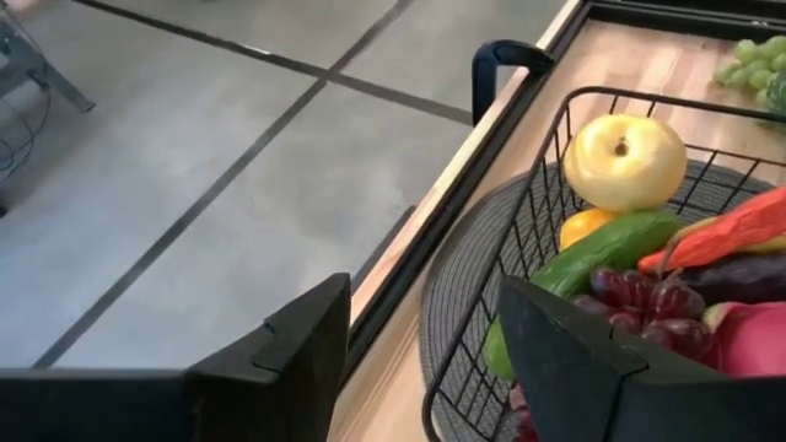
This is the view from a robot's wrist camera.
How far left or right should I steer the arm to line up with the cucumber at (634, 235)? Answer: 14.2 centimeters right
camera to the cucumber at (634, 235) distance pls Answer: ~25.2 centimeters
